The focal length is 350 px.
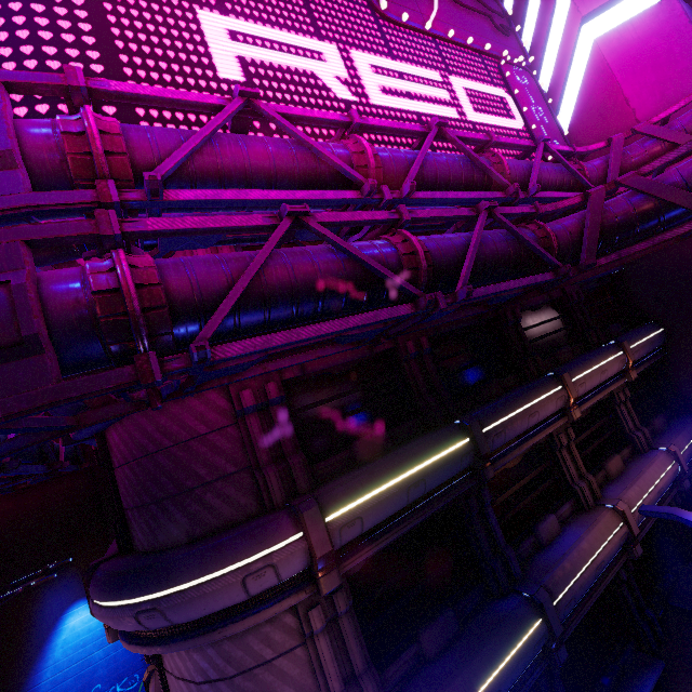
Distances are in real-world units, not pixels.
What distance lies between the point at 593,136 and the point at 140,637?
1024 inches

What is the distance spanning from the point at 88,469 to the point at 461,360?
58.8ft

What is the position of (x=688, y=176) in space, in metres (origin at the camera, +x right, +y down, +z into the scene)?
(9.08, -4.49, 9.18)

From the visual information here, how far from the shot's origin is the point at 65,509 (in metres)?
15.9

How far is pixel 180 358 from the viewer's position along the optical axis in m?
4.30

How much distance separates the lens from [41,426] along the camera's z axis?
4.74 meters

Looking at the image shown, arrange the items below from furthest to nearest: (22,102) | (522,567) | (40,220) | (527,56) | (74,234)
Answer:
(527,56)
(522,567)
(22,102)
(40,220)
(74,234)

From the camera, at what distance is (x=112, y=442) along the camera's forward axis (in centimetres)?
839

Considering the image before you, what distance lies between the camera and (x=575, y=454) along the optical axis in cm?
1251

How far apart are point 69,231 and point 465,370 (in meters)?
10.9

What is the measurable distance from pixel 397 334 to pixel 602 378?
32.7 ft

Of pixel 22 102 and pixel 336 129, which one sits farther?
pixel 336 129

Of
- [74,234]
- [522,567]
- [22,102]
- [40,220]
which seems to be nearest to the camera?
[74,234]

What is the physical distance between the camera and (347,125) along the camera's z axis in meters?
7.68

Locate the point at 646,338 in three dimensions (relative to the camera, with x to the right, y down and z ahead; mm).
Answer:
(13841, -324, 15961)

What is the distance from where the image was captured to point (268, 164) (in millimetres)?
6480

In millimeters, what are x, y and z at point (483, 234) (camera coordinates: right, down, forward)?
(3374, -2739, 8469)

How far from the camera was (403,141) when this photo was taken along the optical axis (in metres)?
10.6

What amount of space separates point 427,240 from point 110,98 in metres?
6.00

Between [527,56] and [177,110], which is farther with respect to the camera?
[527,56]

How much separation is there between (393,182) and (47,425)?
315 inches

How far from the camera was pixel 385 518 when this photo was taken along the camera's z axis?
25.9ft

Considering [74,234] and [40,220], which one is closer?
[74,234]
